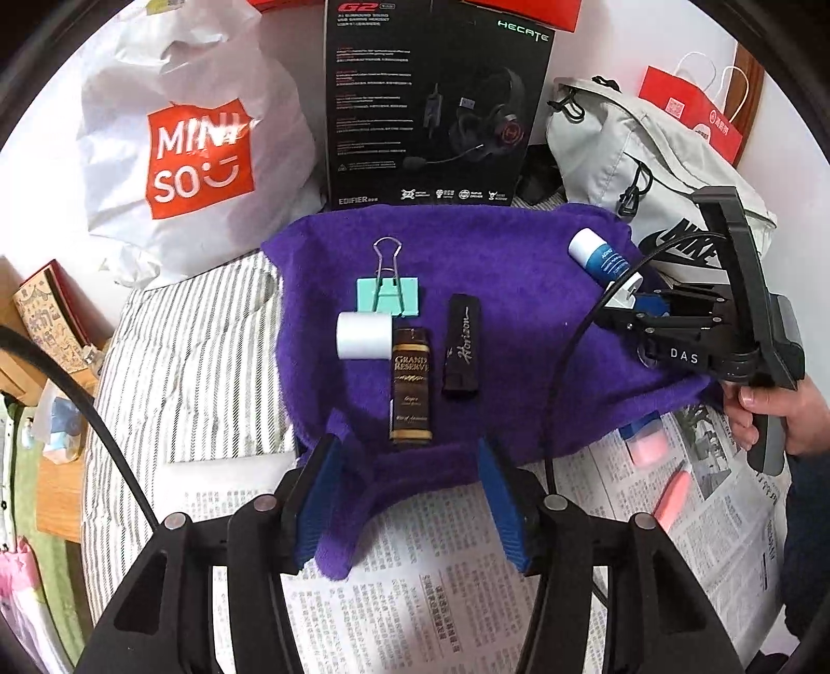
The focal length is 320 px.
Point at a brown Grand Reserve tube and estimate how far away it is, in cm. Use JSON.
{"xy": [411, 387], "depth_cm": 17.8}
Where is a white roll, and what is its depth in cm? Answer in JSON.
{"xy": [363, 336], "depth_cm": 17.8}
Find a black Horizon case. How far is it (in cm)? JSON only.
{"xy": [462, 346], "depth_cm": 19.4}
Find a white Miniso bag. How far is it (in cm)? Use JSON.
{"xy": [187, 145], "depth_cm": 13.6}
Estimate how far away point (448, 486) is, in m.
0.159
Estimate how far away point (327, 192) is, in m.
0.292
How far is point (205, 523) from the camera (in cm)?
6.7
